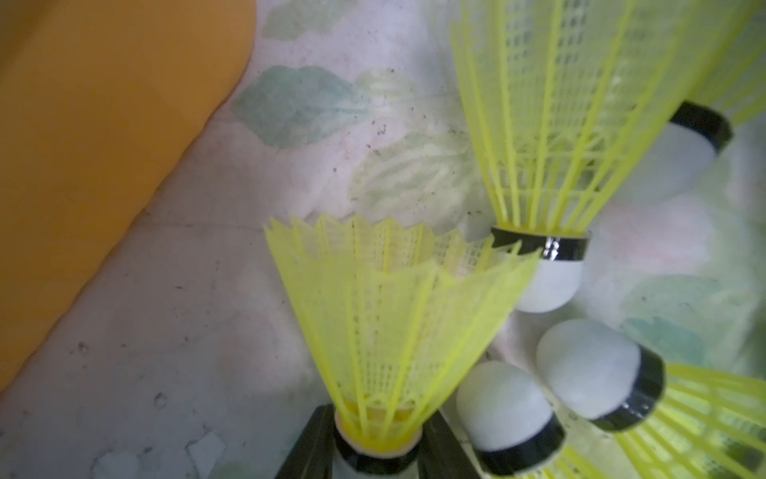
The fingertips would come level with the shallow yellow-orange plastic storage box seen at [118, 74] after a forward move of 11 mm.
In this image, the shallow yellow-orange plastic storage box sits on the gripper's left.
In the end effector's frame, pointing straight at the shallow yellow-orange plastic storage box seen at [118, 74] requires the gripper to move up.
